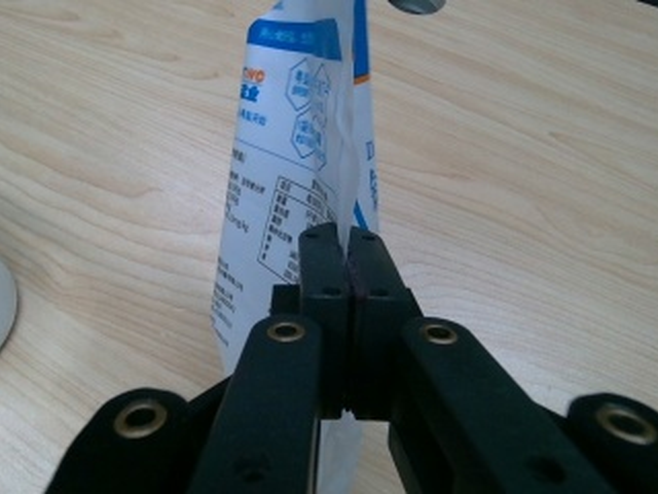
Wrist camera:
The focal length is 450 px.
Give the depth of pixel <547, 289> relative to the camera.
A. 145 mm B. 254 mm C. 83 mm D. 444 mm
B.
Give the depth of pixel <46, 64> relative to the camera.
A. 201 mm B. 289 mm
B.
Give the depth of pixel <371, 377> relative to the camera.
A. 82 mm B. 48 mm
A.
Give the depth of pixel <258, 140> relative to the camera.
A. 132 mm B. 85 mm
A.
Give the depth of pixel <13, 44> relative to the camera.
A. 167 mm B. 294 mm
B.
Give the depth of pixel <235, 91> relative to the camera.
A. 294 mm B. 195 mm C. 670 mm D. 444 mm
A.
